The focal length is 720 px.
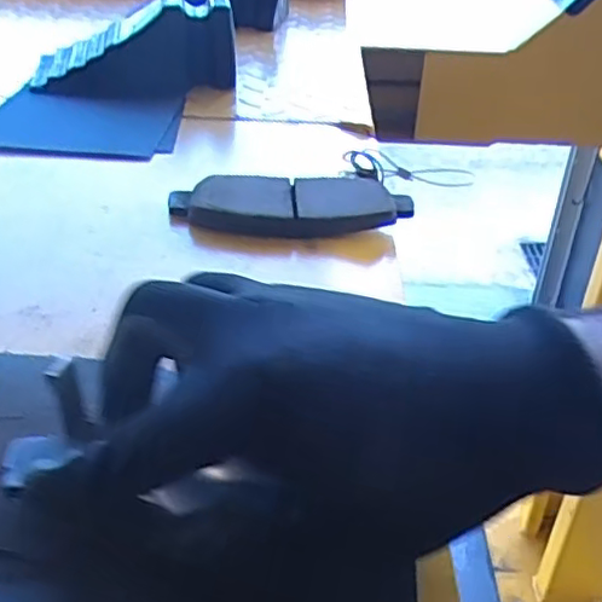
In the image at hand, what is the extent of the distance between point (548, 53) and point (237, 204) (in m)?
0.78

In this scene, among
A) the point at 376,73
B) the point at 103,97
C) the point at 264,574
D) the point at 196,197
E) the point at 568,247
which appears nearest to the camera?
the point at 264,574

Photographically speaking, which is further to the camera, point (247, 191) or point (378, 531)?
point (247, 191)

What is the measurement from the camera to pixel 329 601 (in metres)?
0.21

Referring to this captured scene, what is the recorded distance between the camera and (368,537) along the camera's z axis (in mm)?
209

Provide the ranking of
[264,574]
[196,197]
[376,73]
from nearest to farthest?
[264,574], [196,197], [376,73]

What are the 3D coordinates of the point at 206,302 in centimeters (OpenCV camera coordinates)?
(-3.0, 0.1, 23.0)

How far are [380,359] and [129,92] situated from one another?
488mm

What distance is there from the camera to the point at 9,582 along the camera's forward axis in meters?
0.23

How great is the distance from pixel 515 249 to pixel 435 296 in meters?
0.53

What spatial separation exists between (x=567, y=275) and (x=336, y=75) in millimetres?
1564

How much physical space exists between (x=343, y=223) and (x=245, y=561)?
240mm

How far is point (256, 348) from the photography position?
202 millimetres

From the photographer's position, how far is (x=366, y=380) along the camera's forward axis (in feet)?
0.67

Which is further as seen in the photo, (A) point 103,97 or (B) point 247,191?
(A) point 103,97

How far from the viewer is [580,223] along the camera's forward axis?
6.841 feet

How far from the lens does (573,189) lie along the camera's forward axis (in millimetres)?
2000

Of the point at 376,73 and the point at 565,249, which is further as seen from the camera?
the point at 565,249

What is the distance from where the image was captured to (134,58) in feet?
2.03

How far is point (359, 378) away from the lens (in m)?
0.20

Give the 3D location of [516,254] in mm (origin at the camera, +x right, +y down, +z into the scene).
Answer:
(849, -183, 2815)

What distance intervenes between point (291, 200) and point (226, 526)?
0.25 meters

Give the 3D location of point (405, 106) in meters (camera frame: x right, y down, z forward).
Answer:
(0.159, -0.296, 1.090)
